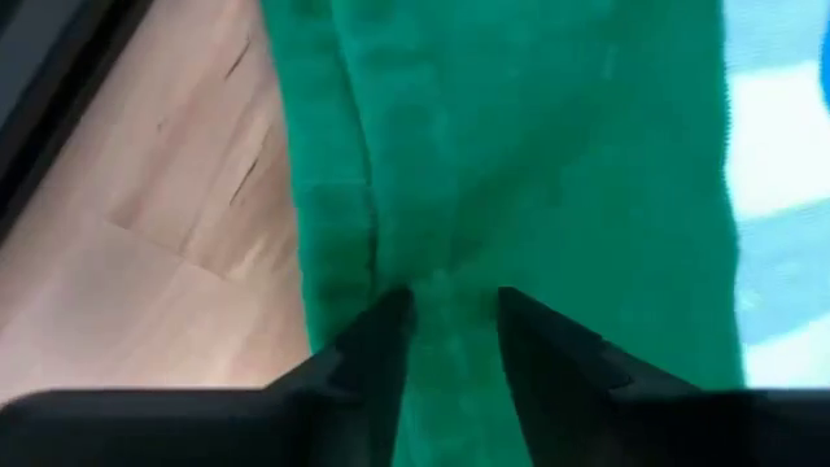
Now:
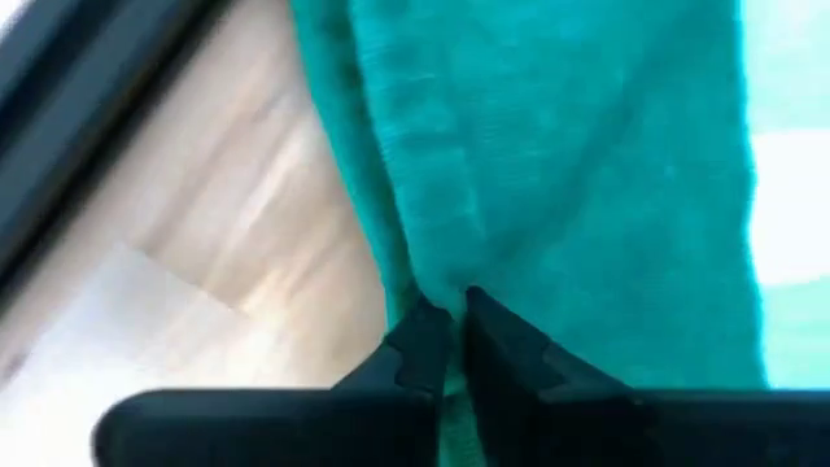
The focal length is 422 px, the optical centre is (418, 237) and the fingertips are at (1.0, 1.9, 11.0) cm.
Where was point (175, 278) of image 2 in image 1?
[154, 247]
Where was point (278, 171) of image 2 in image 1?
[256, 131]
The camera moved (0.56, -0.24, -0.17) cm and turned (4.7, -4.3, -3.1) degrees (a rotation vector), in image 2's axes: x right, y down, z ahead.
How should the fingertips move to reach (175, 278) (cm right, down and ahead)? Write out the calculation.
In image 1: (154, 247)
Lens distortion: small
Corrected for the turn = (154, 247) rotated by (-4.7, 4.3, 3.1) degrees = (194, 268)
Shift in x = 194 - 175 = 19 px
Pixels from centre = 194 - 418 = -224 px
Depth = (focal length × move right - pixels from centre × move ahead) / shift = (422 × 0.56 - (-224) × (-0.17)) / 19 = (236.32 - 38.08) / 19 = 198.24 / 19 = 10.4 cm
Right of the camera = (x - centre x) × depth / focal length = (175 - 418) × 10.4 / 422 = -6.0 cm
Down from the camera = (y - centre y) × depth / focal length = (278 - 237) × 10.4 / 422 = 1.0 cm
Offset = (right, down, depth) - fingertips = (-6.0, 1.0, 10.4) - (1.0, 1.9, 11.0) = (-7.0, -0.9, -0.6) cm
Would the fingertips close on that exact spot? no
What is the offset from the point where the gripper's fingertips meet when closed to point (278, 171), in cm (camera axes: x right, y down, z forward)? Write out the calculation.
In image 1: (256, 131)
Lens distortion: small
Corrected for the turn = (256, 131) rotated by (-4.7, 4.3, 3.1) degrees = (299, 162)
Shift in x = 299 - 278 = 21 px
Pixels from centre = 299 - 418 = -119 px
Depth = (focal length × move right - pixels from centre × move ahead) / shift = (422 × 0.56 - (-119) × (-0.17)) / 21 = (236.32 - 20.23) / 21 = 216.09 / 21 = 10.3 cm
Right of the camera = (x - centre x) × depth / focal length = (278 - 418) × 10.3 / 422 = -3.4 cm
Down from the camera = (y - centre y) × depth / focal length = (171 - 237) × 10.3 / 422 = -1.6 cm
Offset = (right, down, depth) - fingertips = (-3.4, -1.6, 10.3) - (1.0, 1.9, 11.0) = (-4.4, -3.5, -0.7) cm
Would the fingertips close on that exact spot? no
